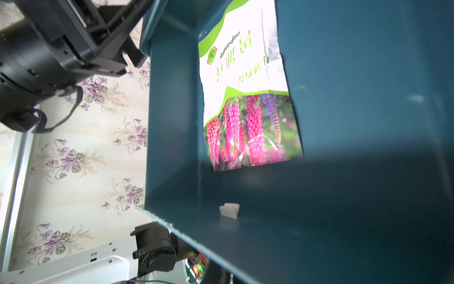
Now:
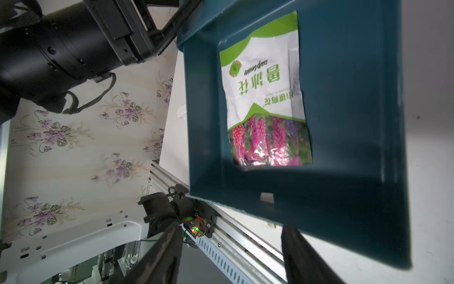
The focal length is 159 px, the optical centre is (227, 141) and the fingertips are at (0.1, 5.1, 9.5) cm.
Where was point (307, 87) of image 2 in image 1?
[289, 48]
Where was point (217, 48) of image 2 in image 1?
[197, 42]
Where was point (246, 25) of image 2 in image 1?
[222, 5]
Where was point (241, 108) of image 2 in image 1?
[216, 98]
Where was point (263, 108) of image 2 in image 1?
[236, 88]
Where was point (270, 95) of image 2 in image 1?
[243, 71]
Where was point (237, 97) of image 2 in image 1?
[213, 86]
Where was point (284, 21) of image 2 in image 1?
out of view
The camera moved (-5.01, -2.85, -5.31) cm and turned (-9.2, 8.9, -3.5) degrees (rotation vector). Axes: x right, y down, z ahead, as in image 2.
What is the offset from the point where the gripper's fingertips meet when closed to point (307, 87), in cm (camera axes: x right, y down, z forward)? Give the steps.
In image 1: (289, 48)
Lens distortion: small
Without the rotation = (289, 48) rotated by (9.2, -8.9, 3.5) degrees = (274, 20)
Shift in y = 20 - 87 = -67 px
Pixels from centre = 20 - 141 = -121 px
Depth = (focal length * move down - pixels from centre * move ahead) / shift = (159 * (-2.85) - (-121) * (-5.31)) / (-67) = (-453.15 - 642.51) / (-67) = -1095.66 / (-67) = 16.4 cm
Right of the camera ~ 8.2 cm
Down from the camera ~ -5.1 cm
From the fingertips = (right, down, depth) - fingertips = (8.2, -5.1, 16.4) - (0.1, 5.1, 9.5) = (8.1, -10.2, 6.9) cm
Between the fingers? no
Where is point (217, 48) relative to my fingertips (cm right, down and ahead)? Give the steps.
In image 1: (197, 42)
Lens distortion: small
Without the rotation = (197, 42) rotated by (9.2, -8.9, 3.5) degrees = (173, -6)
Shift in y = -6 - 48 = -54 px
Pixels from centre = -6 - 141 = -147 px
Depth = (focal length * move down - pixels from centre * move ahead) / shift = (159 * (-2.85) - (-147) * (-5.31)) / (-54) = (-453.15 - 780.57) / (-54) = -1233.72 / (-54) = 22.8 cm
Right of the camera ~ -1.4 cm
Down from the camera ~ -12.4 cm
From the fingertips = (right, down, depth) - fingertips = (-1.4, -12.4, 22.8) - (0.1, 5.1, 9.5) = (-1.5, -17.5, 13.3) cm
Between the fingers? no
